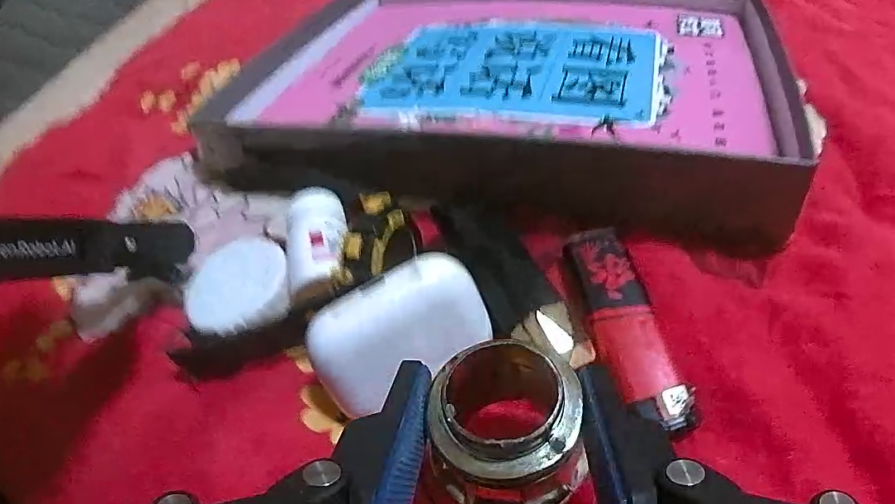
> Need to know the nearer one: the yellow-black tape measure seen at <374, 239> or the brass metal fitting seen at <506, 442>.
The brass metal fitting is in front.
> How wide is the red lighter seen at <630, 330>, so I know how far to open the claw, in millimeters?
Around 22mm, I'd say.
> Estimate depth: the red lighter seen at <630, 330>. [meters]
That's 0.159m.
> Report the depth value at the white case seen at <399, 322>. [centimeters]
Close to 15.0cm.
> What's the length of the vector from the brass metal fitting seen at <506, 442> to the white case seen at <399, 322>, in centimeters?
5.9cm
